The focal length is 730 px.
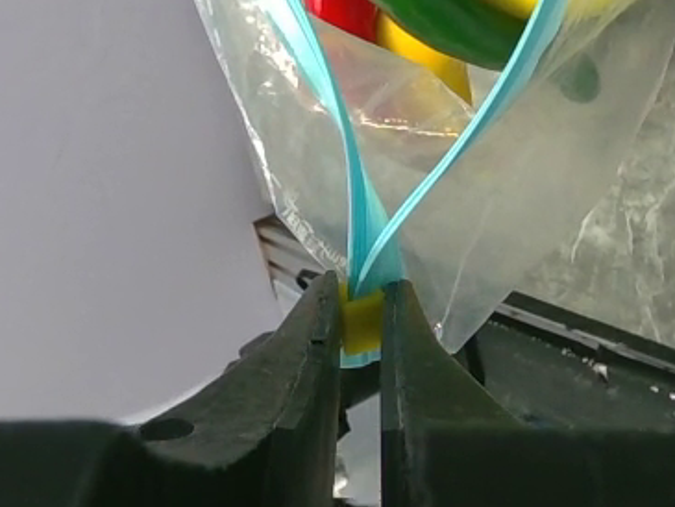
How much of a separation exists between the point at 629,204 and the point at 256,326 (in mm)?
575

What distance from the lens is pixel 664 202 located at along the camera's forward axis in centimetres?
28.9

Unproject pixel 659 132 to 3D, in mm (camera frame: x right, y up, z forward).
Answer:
(128, 48, 277)

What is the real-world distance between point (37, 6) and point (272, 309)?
0.391 metres

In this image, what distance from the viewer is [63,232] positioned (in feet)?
2.379

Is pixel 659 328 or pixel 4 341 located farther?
pixel 4 341

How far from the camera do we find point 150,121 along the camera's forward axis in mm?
738

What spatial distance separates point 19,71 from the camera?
680 millimetres

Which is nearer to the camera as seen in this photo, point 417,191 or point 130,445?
point 130,445

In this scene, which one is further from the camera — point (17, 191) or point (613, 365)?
point (17, 191)

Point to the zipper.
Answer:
(424,184)

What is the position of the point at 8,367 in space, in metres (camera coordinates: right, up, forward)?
(-0.316, -0.109, 0.730)

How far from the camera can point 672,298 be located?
1.006ft

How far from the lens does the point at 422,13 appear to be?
0.181 meters

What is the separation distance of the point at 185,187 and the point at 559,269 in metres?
0.488

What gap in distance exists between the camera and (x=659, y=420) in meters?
0.342

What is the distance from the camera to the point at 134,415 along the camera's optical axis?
2.595ft

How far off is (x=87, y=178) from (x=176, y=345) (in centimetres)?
20.0
